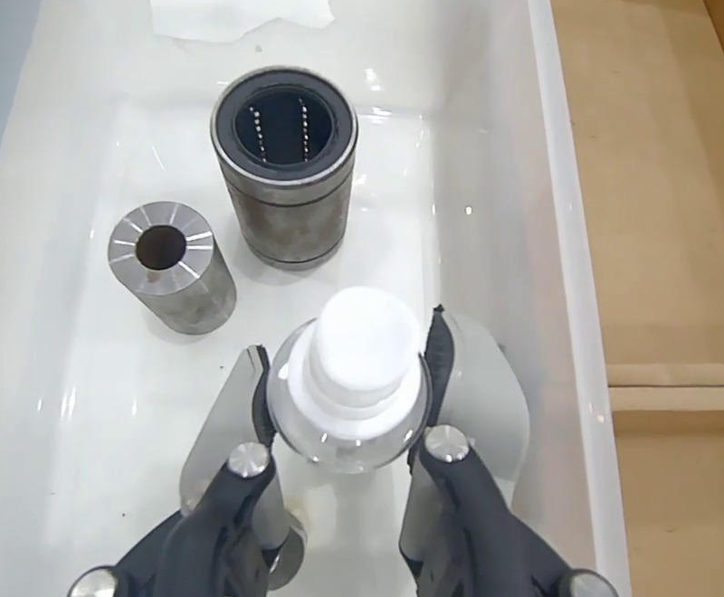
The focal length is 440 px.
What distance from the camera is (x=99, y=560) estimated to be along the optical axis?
0.534ft

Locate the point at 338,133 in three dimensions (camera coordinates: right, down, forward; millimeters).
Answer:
(-9, -58, 160)

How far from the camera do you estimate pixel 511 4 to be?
164 mm

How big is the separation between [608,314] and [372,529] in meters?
0.157

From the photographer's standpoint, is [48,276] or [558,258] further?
[48,276]

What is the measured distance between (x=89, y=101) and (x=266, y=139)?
4.86 inches

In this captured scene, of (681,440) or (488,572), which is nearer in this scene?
(488,572)

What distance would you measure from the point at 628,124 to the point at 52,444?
344mm

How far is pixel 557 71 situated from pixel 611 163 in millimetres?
134

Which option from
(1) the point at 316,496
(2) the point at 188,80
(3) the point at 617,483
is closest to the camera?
(3) the point at 617,483

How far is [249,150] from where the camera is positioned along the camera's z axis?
167 mm

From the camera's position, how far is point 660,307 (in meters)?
0.220

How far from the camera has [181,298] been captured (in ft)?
0.526

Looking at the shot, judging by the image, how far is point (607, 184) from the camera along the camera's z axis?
0.801 ft

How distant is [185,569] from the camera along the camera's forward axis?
63mm

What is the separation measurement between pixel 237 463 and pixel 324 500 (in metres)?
0.109

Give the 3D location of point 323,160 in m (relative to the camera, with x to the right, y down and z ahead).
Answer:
(-0.014, -0.047, 0.155)

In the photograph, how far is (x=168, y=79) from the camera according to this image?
0.758ft

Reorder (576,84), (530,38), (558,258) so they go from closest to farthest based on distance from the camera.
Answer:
(558,258), (530,38), (576,84)

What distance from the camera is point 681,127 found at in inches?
10.38

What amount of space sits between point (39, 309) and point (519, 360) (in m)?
0.199

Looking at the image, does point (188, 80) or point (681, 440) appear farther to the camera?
point (188, 80)

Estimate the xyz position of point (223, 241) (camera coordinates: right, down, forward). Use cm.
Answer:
(-6.8, -2.8, 21.7)
